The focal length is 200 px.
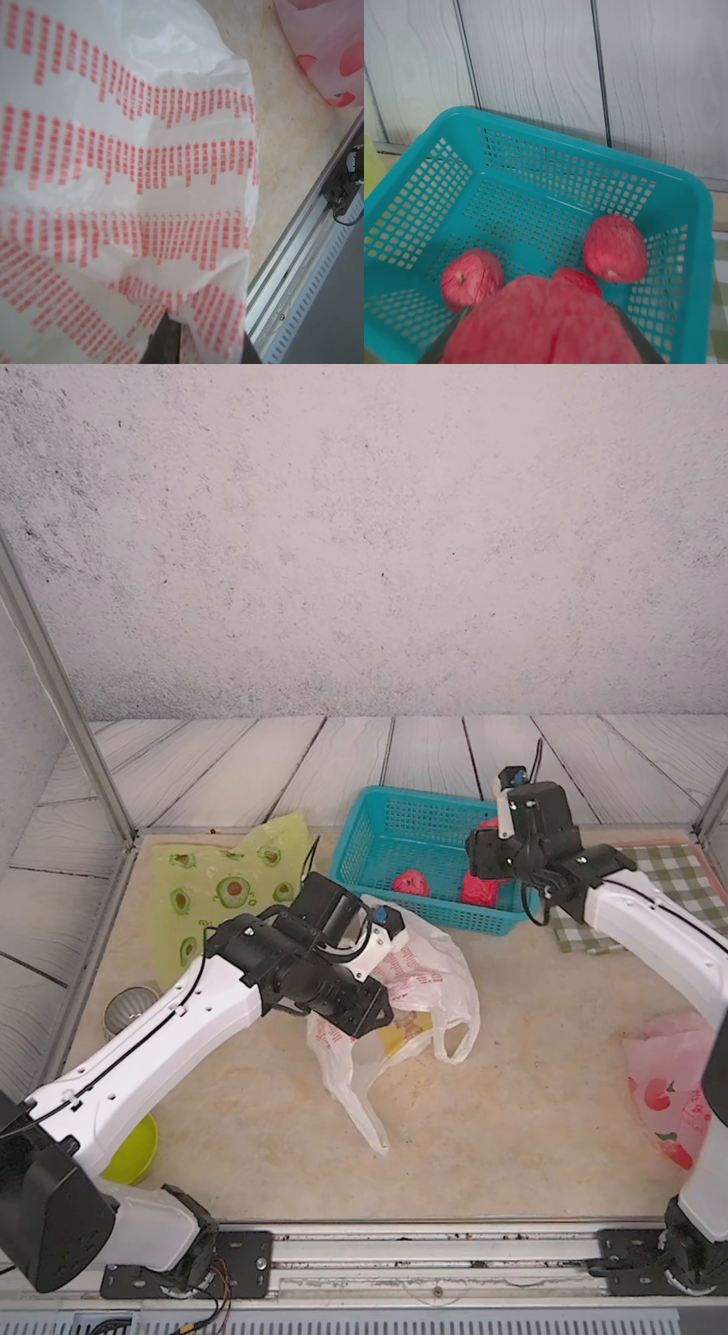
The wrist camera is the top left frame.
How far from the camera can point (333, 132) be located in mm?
369

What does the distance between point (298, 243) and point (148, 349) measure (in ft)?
1.14

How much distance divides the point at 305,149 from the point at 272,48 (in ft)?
0.53

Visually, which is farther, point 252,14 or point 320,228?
point 320,228

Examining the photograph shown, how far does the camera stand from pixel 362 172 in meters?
0.35

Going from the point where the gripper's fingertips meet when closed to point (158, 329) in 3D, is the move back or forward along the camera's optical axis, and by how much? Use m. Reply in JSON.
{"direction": "back", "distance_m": 0.020}

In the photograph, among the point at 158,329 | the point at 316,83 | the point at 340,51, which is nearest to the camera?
the point at 158,329

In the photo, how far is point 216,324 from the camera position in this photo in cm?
6.9

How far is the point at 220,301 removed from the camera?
7.4 centimetres

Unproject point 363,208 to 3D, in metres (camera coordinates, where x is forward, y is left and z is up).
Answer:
(0.393, -0.371, -0.050)

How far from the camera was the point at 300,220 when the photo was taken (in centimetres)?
33.7

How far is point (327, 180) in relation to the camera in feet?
1.17

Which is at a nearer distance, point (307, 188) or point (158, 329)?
point (158, 329)

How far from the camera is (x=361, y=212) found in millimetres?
392

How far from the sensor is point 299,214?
33.7 centimetres

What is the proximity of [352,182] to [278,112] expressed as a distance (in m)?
0.20

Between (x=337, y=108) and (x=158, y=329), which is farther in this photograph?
(x=337, y=108)

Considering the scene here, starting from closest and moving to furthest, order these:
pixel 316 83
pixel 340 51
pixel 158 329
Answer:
pixel 158 329
pixel 340 51
pixel 316 83

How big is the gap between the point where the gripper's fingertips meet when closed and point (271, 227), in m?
0.26

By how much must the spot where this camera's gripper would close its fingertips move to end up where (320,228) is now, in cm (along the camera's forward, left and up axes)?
(26.0, -24.8, -2.5)

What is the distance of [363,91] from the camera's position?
0.32m

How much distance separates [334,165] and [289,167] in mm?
112

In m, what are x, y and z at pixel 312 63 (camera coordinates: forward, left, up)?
(0.312, -0.203, 0.171)

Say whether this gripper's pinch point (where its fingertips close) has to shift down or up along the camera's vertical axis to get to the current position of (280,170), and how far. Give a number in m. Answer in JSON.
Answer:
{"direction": "up", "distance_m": 0.071}

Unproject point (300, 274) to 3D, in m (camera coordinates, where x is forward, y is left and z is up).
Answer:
(0.334, -0.205, -0.150)

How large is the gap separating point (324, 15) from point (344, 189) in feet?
0.86

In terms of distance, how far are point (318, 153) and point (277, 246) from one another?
0.17 meters
